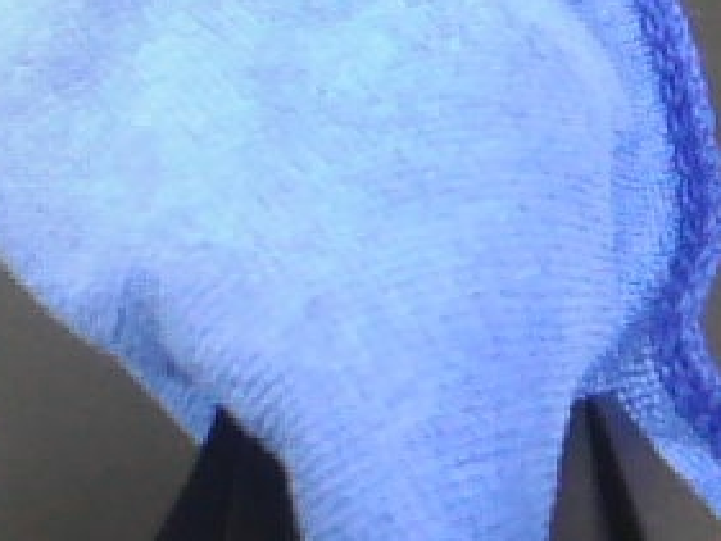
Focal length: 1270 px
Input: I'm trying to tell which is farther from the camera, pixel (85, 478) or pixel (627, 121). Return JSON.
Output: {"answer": "pixel (85, 478)"}
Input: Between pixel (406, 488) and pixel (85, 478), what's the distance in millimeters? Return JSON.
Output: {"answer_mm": 314}
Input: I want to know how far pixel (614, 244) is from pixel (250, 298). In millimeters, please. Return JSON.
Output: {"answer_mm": 37}
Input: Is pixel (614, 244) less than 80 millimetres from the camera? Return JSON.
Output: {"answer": false}
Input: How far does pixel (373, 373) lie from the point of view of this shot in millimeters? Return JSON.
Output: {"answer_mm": 99}
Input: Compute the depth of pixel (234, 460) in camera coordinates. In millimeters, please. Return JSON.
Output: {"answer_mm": 107}
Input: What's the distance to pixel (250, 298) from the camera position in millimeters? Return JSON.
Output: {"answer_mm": 102}
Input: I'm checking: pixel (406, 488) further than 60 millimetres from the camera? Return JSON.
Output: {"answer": true}
